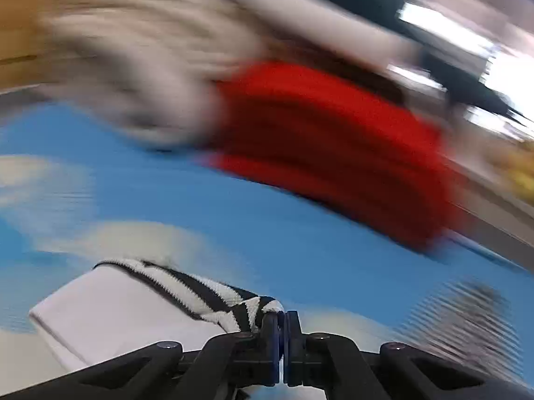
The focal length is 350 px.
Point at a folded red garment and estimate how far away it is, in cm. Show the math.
Pixel: (328, 147)
Endpoints: (316, 202), (363, 88)
Size in the image = √((363 - 316)² + (202 - 88)²) = 123 px
Real size ≈ 25.4 cm
Distance from the camera = focal length × real size / size in the image = 350 × 25.4 / 123 = 72.3 cm
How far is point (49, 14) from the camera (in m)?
0.61
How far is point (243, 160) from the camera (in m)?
0.71
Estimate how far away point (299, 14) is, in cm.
63.2
